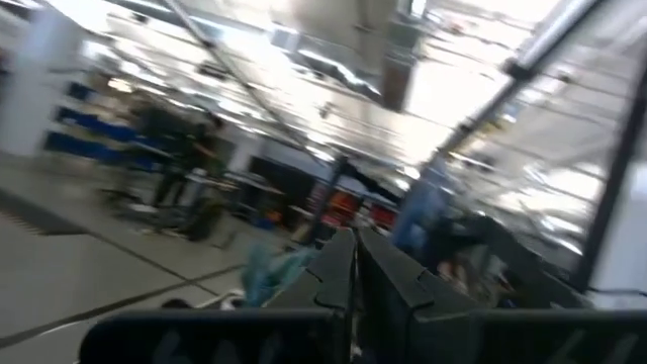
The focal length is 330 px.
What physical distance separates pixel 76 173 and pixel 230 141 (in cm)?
228.9

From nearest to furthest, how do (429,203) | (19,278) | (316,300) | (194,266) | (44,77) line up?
(316,300), (429,203), (19,278), (194,266), (44,77)

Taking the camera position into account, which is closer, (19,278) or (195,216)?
(19,278)

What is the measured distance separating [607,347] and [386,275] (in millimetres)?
40

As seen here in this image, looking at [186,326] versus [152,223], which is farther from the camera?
[152,223]

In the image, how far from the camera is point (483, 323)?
37 mm

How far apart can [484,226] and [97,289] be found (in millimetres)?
2896

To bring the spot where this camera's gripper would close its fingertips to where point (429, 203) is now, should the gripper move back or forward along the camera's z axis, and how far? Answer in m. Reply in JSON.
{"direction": "forward", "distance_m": 0.919}

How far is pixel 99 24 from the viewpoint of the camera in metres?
4.453

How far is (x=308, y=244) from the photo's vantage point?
1358mm

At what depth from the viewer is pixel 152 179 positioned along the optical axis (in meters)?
4.722

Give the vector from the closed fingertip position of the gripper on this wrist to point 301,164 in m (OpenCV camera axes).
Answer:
(-0.425, -0.376, 5.395)

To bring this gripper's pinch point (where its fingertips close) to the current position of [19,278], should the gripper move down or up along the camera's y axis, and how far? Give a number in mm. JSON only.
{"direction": "down", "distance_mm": 636}

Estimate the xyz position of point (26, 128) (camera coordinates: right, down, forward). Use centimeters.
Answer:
(-389.7, -73.8, 421.6)

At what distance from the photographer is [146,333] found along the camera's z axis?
35mm

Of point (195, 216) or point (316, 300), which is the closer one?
point (316, 300)

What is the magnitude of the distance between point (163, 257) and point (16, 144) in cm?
266.5

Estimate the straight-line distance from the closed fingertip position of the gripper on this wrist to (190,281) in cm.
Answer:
351.1

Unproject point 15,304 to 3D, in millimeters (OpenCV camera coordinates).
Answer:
(-1918, 735, 2005)

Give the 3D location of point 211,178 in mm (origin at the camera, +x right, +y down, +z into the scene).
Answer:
(-1722, -108, 4915)

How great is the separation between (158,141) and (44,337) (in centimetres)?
326.2

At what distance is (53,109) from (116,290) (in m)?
3.233

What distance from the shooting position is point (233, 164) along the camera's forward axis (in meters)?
5.447

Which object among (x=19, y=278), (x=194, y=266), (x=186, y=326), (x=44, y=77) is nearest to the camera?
(x=186, y=326)

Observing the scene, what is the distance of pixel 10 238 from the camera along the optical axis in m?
2.790

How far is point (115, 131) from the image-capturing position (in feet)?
14.825

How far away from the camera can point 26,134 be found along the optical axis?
13.879 feet
